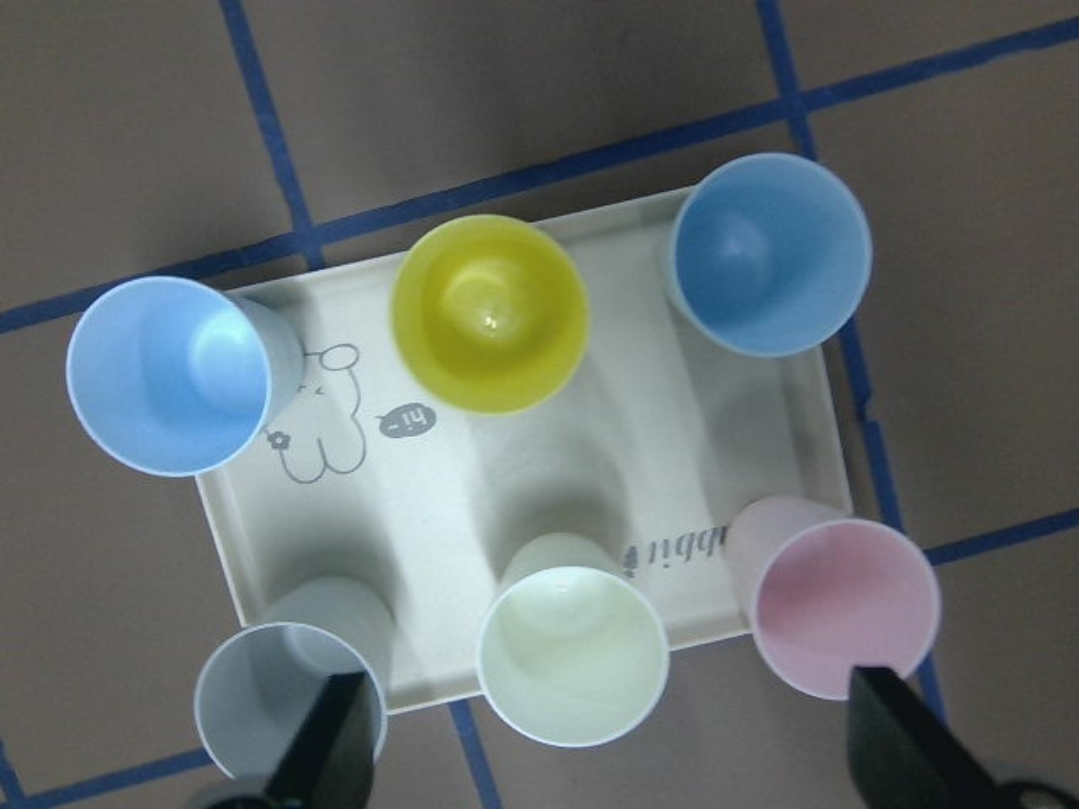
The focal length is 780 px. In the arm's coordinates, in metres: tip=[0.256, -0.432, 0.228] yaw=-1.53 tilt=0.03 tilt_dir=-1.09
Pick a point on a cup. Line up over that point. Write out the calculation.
Cup: pixel (181, 366)
Where the gripper would land: (559, 477)
Gap right in the image ≈ -0.170 m
Gap up in the image ≈ 0.060 m
Image right, in the arm's axes = (cos(yaw), sin(yaw)) = (cos(-1.53), sin(-1.53)) = (0.041, -0.999)
Image up, in the arm's axes = (-sin(yaw), cos(yaw)) = (0.999, 0.041)
Move = gap right × image right + gap up × image up = -0.170 × (0.041, -0.999) + 0.060 × (0.999, 0.041) = (0.053, 0.172) m
New position = tip + move = (0.256, -0.432) + (0.053, 0.172) = (0.309, -0.260) m
Distance to move = √(0.053² + 0.172²) = 0.180 m
Lined up before moving (within 0.02 m)? 0.180 ≥ 0.02, so no
